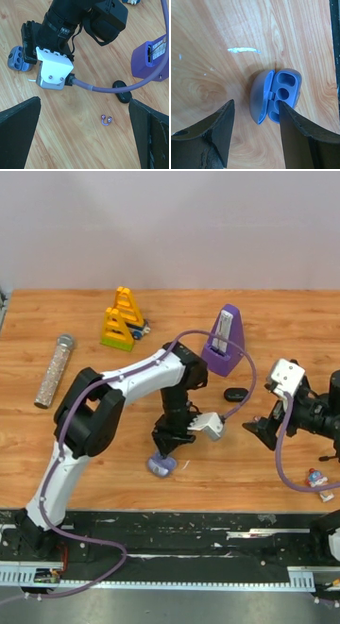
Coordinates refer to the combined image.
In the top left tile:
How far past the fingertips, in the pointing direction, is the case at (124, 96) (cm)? About 14.6 centimetres.
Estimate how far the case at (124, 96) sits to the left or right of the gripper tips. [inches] For the case at (124, 96): 3.8 inches to the right.
